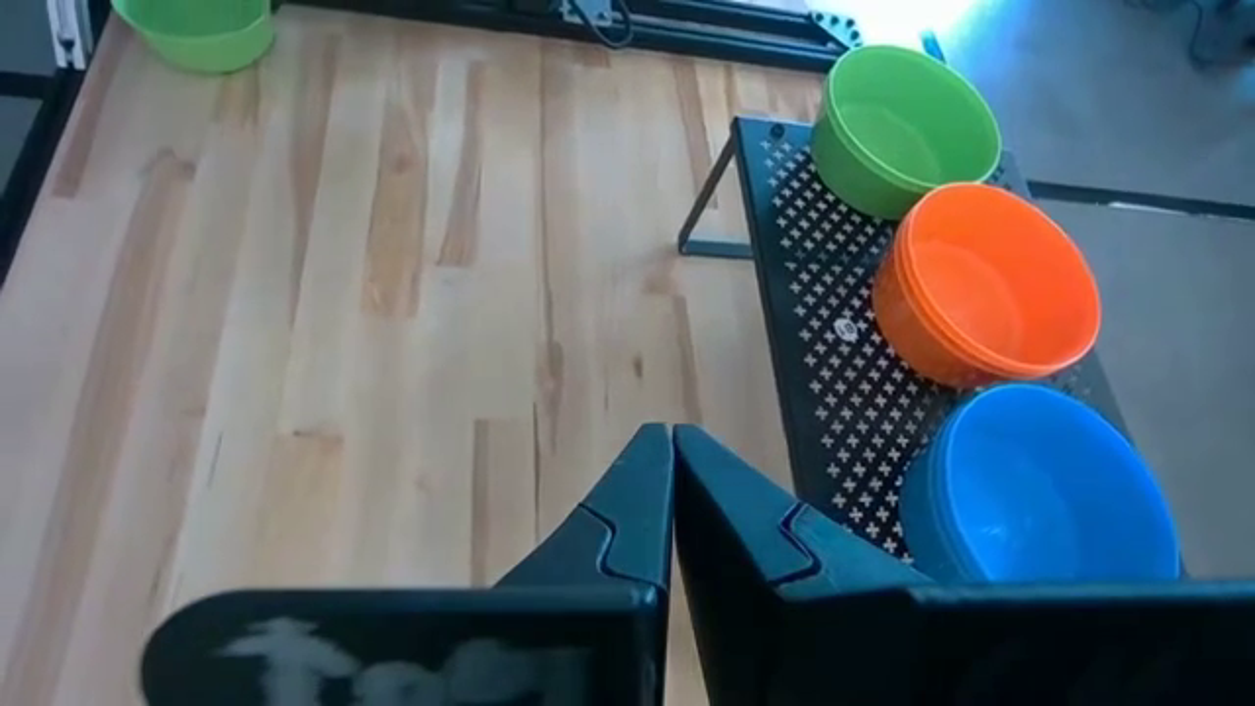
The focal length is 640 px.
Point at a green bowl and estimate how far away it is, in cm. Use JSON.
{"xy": [904, 138], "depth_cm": 44.5}
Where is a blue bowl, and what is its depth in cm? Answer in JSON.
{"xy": [1048, 508], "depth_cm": 34.6}
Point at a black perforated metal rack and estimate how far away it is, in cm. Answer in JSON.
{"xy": [865, 410], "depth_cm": 36.2}
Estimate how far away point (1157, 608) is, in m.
0.035
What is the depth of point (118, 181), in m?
0.484
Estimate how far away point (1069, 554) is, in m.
0.334
